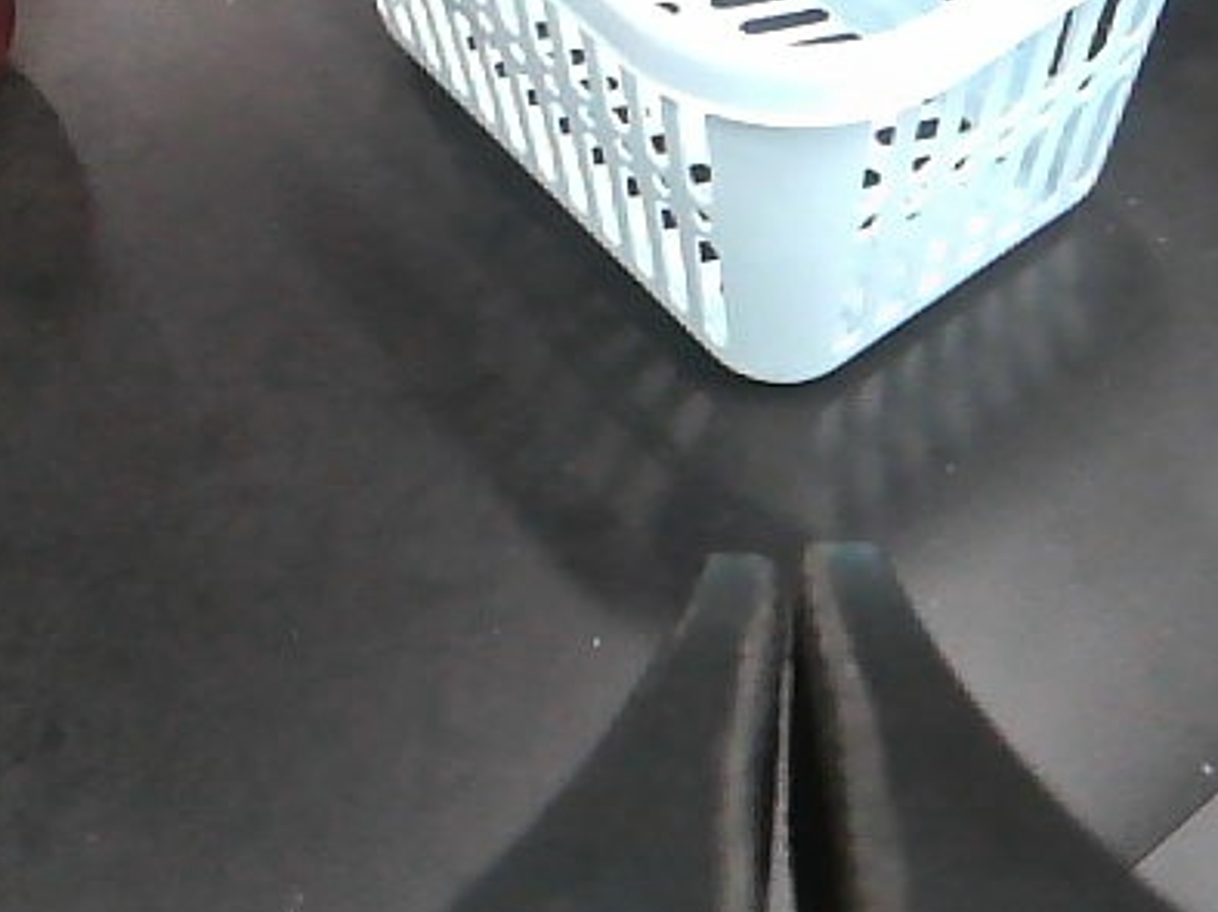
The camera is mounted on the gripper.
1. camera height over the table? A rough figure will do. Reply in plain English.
It's 0.36 meters up.
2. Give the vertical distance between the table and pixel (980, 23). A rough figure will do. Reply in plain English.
Its height is 0.13 meters.
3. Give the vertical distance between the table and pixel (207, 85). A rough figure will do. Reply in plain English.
It's 0.00 meters up.
